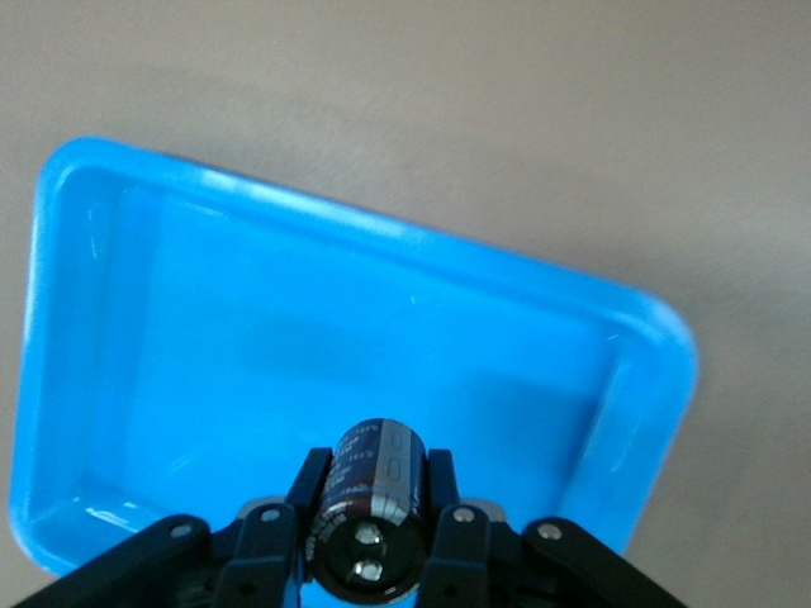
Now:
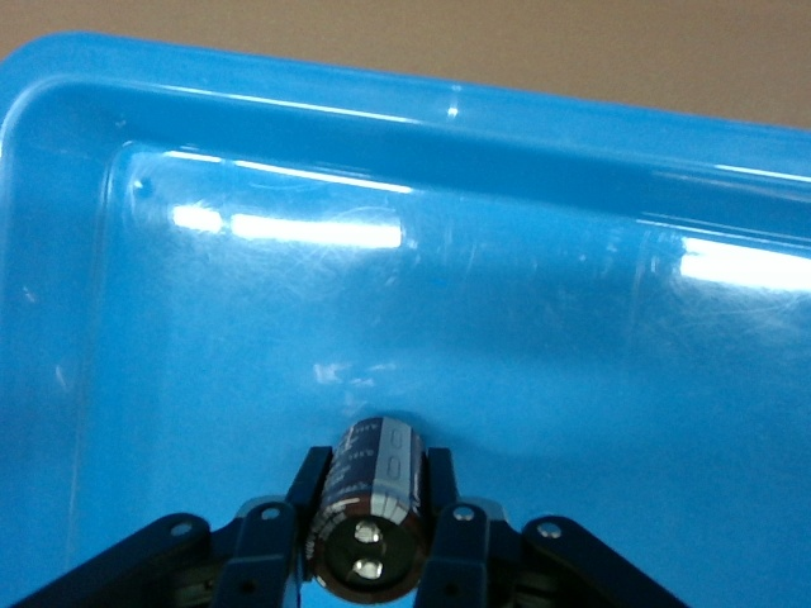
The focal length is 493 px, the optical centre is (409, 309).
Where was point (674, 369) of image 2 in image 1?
[435, 371]
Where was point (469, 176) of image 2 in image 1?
[316, 239]
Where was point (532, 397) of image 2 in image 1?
[350, 377]
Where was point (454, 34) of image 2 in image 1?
[317, 147]
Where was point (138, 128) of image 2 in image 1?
[128, 186]
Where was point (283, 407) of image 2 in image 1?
[206, 363]
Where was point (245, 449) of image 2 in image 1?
[184, 385]
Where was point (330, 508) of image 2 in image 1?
moved
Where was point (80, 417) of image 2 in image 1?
[90, 354]
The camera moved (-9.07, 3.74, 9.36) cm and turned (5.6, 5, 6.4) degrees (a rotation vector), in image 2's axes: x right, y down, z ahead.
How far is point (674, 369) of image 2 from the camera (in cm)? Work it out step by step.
In image 1: (435, 371)
Lens distortion: small
With the camera's turn undone = (435, 371) rotated by (-5.6, -5, -6.4) degrees = (402, 420)
Parallax in x = 402 − 674 = -272 px
Pixels from centre = 402 − 409 = -7 px
Depth = (focal length × move right − pixels from centre × move ahead) / parallax = (493 × (-9.07) − (-7) × 9.36) / (-272) = (-4471.51 − (-65.52)) / (-272) = -4405.99 / (-272) = 16.2 cm
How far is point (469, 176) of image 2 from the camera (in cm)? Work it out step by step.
In image 1: (316, 239)
Lens distortion: small
With the camera's turn undone = (316, 239) rotated by (-5.6, -5, -6.4) degrees = (267, 300)
Parallax in x = 267 − 469 = -202 px
Pixels from centre = 267 − 409 = -142 px
Depth = (focal length × move right − pixels from centre × move ahead) / parallax = (493 × (-9.07) − (-142) × 9.36) / (-202) = (-4471.51 − (-1329.12)) / (-202) = -3142.39 / (-202) = 15.6 cm
